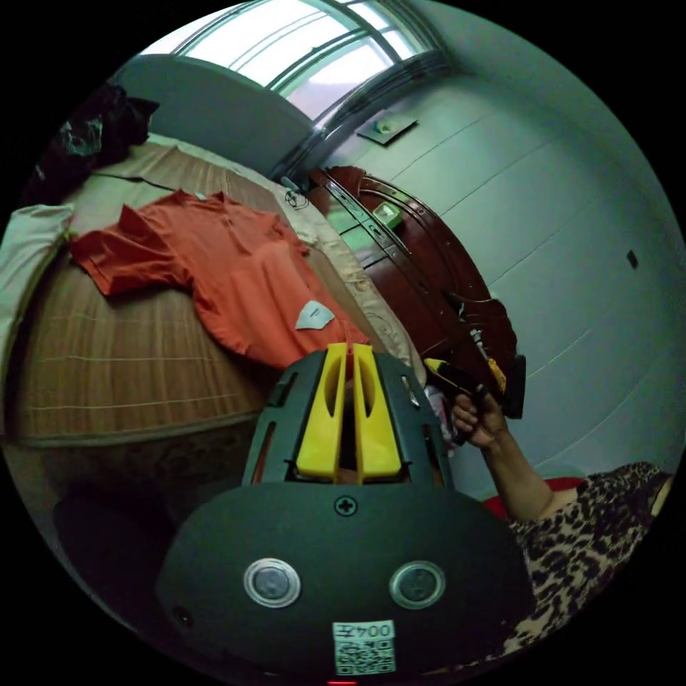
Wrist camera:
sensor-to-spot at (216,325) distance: 0.42 m
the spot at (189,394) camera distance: 0.31 m
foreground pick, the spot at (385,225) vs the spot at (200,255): the spot at (200,255)
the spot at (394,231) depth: 1.64 m
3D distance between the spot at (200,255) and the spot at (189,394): 0.46 m
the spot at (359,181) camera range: 1.85 m
